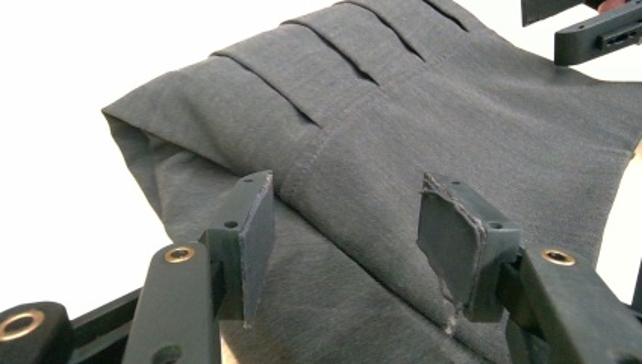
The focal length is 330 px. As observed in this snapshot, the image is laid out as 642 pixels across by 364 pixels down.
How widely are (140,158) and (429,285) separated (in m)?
0.150

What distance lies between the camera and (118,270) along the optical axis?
14.4 centimetres

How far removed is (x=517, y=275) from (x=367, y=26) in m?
0.174

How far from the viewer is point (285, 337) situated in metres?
0.123

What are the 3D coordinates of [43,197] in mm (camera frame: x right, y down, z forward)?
(-132, 7, 155)

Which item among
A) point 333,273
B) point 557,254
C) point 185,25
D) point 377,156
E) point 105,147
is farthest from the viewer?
point 185,25

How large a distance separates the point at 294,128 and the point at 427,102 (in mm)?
86

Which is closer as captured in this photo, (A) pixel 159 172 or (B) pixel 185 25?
(A) pixel 159 172

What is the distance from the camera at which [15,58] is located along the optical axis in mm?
198

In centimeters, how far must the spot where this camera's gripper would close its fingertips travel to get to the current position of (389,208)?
3.8

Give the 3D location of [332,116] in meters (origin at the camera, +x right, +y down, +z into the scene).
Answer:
(0.005, -0.031, 0.155)

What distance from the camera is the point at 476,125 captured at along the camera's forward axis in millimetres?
192

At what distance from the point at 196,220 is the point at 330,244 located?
0.058 meters

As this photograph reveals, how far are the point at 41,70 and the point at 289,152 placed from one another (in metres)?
0.172

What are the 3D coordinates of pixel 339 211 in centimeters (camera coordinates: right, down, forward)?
(0.8, 1.2, 14.0)

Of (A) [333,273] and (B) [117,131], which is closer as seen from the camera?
(A) [333,273]

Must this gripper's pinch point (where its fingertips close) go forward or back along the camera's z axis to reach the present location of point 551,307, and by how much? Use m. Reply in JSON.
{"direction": "back", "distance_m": 0.056}

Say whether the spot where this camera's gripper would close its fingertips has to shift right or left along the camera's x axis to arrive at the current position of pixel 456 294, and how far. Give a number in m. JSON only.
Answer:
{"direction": "right", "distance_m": 0.024}

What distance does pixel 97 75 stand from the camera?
7.95 inches

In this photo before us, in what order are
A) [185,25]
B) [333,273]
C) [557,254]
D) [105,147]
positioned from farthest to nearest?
[185,25]
[105,147]
[333,273]
[557,254]

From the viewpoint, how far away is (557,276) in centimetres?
6.2

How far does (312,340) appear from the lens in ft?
0.400

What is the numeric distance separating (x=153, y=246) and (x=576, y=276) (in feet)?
0.511

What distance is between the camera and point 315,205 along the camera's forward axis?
5.55 inches

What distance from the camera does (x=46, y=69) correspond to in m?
0.197

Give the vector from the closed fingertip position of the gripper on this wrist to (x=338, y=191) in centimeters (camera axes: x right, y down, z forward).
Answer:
(-0.2, 0.2, 3.0)

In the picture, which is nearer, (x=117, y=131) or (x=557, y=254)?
(x=557, y=254)
